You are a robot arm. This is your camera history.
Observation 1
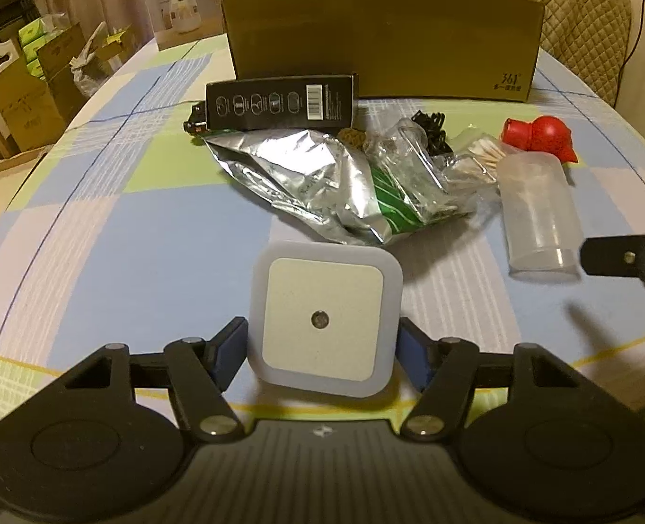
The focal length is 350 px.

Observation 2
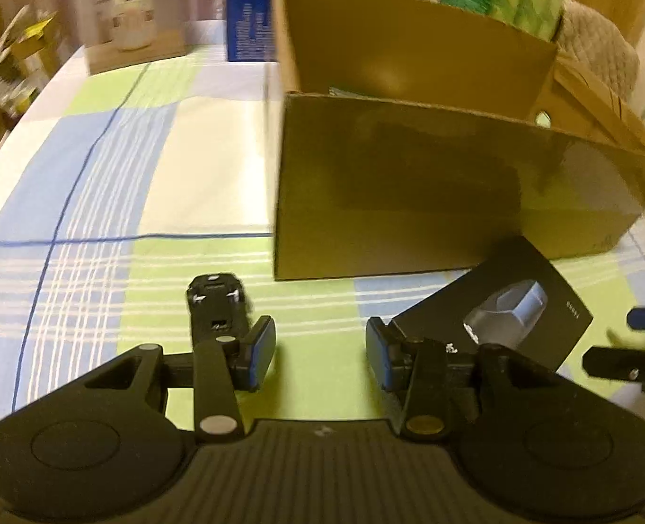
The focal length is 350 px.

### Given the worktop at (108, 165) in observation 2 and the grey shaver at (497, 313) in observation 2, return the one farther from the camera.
the worktop

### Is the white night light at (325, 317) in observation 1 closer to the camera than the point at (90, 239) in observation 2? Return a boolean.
true

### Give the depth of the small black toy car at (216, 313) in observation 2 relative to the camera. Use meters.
0.18 m

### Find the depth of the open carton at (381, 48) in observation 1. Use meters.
0.30 m

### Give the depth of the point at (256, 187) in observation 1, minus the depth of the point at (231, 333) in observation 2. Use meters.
0.07 m

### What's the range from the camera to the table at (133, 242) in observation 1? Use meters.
0.24 m

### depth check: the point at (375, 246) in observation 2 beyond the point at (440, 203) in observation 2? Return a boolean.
true

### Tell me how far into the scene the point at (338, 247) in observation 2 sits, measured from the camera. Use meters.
0.19 m

